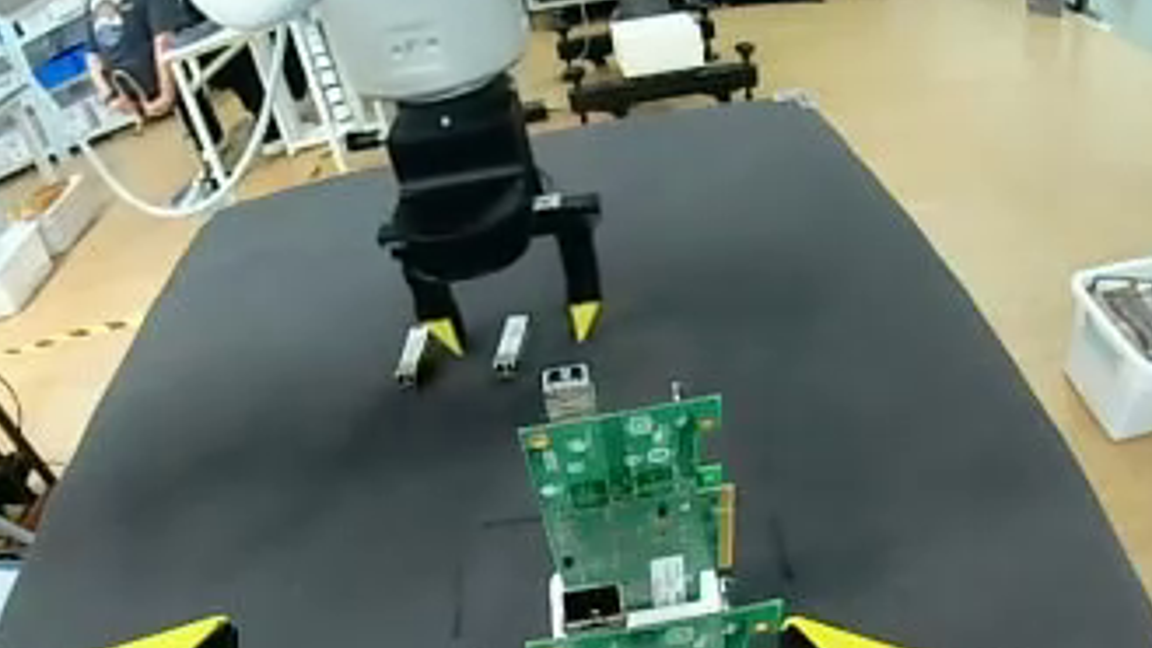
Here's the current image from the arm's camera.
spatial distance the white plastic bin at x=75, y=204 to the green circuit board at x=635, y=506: 3.469 m
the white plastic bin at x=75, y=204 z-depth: 2.864 m
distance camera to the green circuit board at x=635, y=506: 0.255 m
